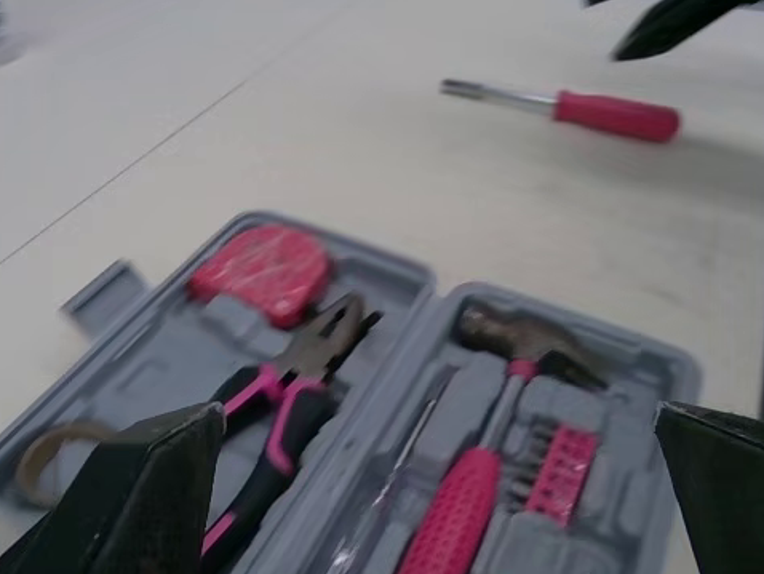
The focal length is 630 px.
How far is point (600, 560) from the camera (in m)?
0.234
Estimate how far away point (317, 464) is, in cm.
24.0
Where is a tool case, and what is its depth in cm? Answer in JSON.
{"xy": [163, 352], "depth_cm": 29.2}
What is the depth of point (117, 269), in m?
0.285
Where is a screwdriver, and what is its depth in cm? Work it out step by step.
Location: (638, 120)
Opposite edges: (441, 83), (678, 128)
Apparent span = √((678 − 441)² + (128 − 83)²) = 241 px
Physical span ≈ 17.7 cm
Distance = focal length × physical span / apparent span = 630 × 17.7 / 241 = 46.3 cm
